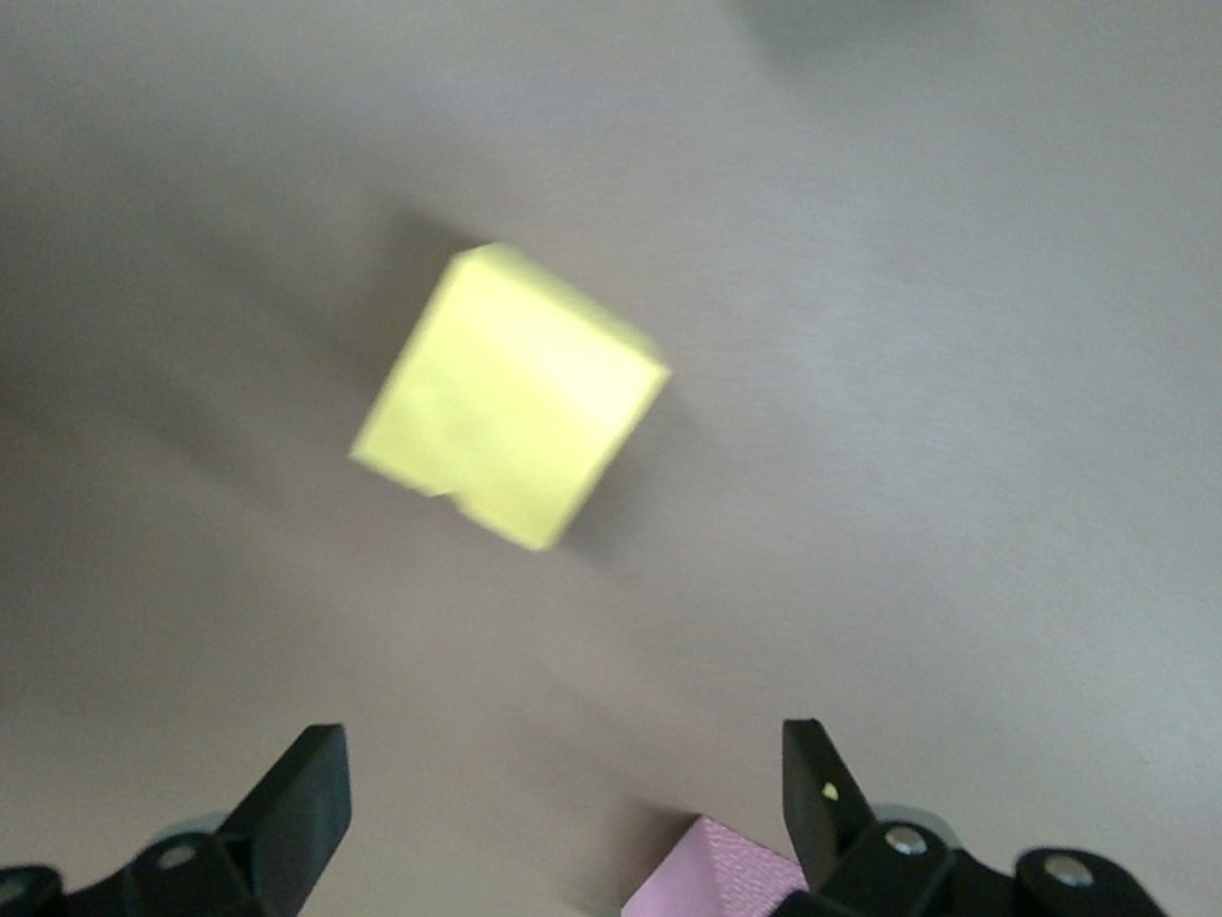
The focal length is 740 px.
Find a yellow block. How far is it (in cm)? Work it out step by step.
Position in the image: (516, 390)
Edges: (409, 341), (613, 453)
Apparent size = √((613 − 409)² + (453 − 341)²) = 233 px
Real size ≈ 5.8 cm
Distance = focal length × real size / apparent size = 740 × 5.8 / 233 = 18.4 cm
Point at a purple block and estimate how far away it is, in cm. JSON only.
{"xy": [718, 874], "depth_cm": 28.4}
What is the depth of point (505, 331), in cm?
18.1
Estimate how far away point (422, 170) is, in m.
0.227
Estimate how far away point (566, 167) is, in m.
0.230
